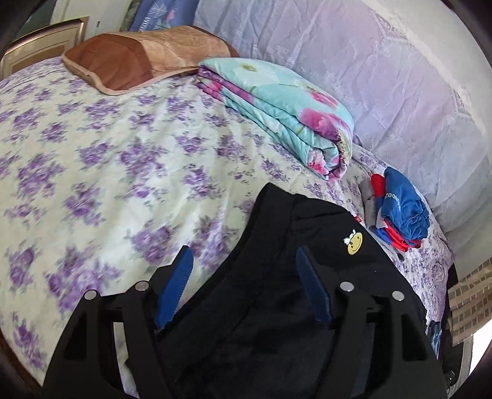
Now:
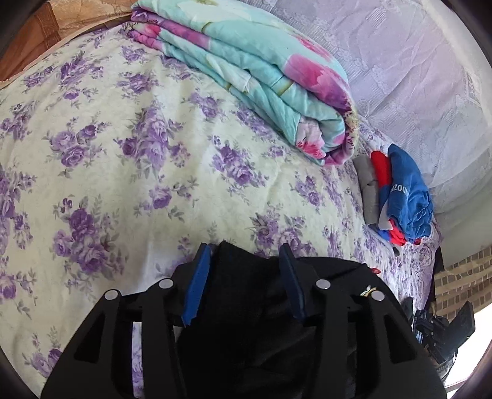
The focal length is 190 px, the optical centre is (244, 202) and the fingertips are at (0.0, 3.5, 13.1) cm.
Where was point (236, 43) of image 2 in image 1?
[271, 101]
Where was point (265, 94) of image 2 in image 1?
[289, 134]
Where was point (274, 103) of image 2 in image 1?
[294, 139]
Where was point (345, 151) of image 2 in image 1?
[340, 168]
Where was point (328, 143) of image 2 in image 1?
[329, 164]
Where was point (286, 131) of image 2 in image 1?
[301, 156]
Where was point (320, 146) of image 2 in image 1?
[323, 165]
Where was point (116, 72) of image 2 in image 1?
[201, 112]
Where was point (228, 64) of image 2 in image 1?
[266, 115]
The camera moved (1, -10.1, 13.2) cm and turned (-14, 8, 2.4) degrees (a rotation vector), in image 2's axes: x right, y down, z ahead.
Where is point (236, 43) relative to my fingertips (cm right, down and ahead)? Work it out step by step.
Same point in image 1: (271, 101)
Lens distortion: too large to triangulate
Depth ≈ 18.3 cm
Right of the camera ≈ -1.0 cm
Down from the camera ≈ -20.9 cm
From the fingertips = (right, down, depth) - fingertips = (-1.0, -20.9, 18.3) - (0.0, 3.5, 13.1) = (-1.0, -24.4, 5.2) cm
Would closing now pinch that exact spot? no
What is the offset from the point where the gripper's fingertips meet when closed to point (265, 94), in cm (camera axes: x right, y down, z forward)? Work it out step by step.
Same point in image 1: (289, 134)
Lens distortion: too large to triangulate
Depth ≈ 22.0 cm
Right of the camera ≈ 2.9 cm
Down from the camera ≈ -14.1 cm
From the fingertips = (right, down, depth) - fingertips = (2.9, -14.1, 22.0) - (0.0, 3.5, 13.1) = (2.9, -17.6, 8.9) cm
Would closing now pinch that exact spot? no
